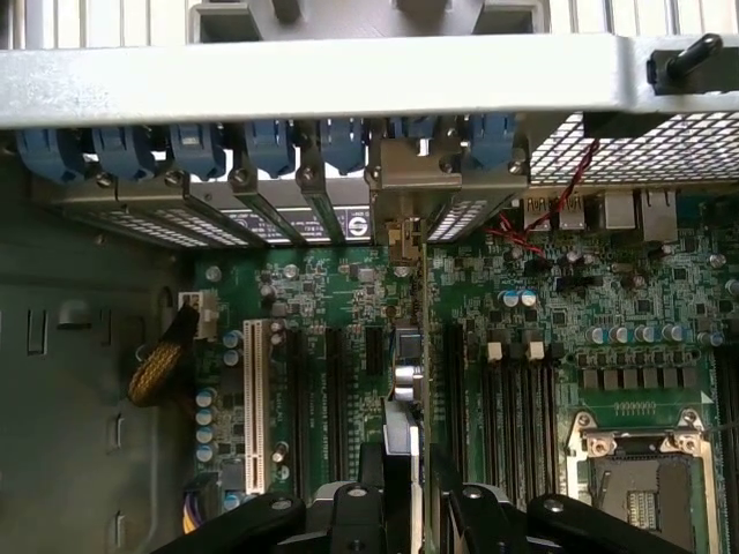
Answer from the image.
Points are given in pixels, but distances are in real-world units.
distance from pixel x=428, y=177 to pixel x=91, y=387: 0.141 meters
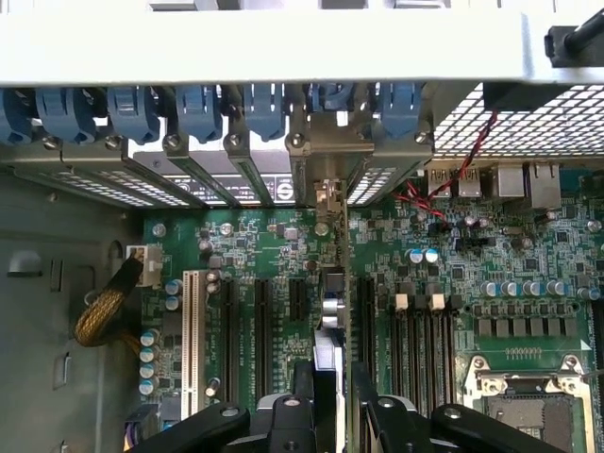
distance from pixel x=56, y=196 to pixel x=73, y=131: 0.062 meters
